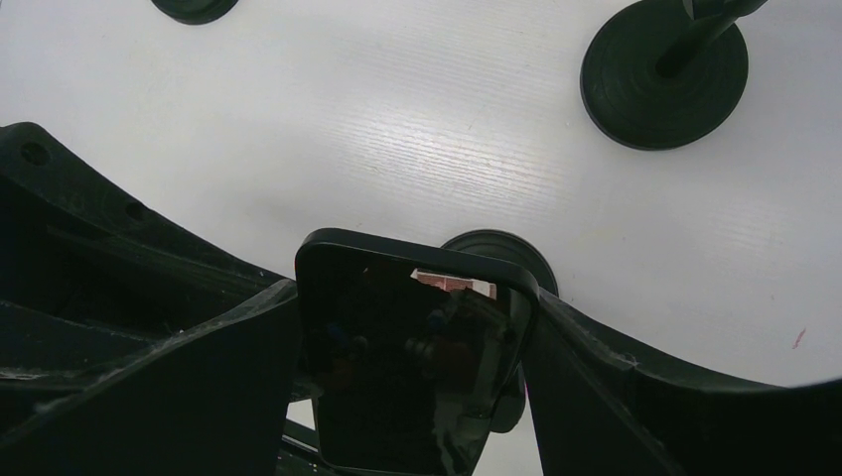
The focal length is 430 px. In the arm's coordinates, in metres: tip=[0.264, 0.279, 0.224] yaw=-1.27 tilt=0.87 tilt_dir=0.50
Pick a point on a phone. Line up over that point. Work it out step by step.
Phone: pixel (419, 311)
Going straight down, the gripper lands at: (410, 288)
Gap right in the image: about 0.007 m
Gap up in the image: about -0.003 m
Image right, in the arm's axes = (cos(yaw), sin(yaw)) = (cos(-1.27), sin(-1.27)) = (0.296, -0.955)
Image up, in the arm's axes = (-sin(yaw), cos(yaw)) = (0.955, 0.296)
Move = gap right * image right + gap up * image up = 0.007 * (0.296, -0.955) + (-0.003) * (0.955, 0.296) = (-0.001, -0.008) m
Goal = tip + move = (0.264, 0.279) + (-0.001, -0.008) = (0.263, 0.271) m
Length of the move = sqrt((-0.001)^2 + (-0.008)^2) = 0.008 m
Already lined up (within 0.02 m)? 0.008 < 0.02, so yes
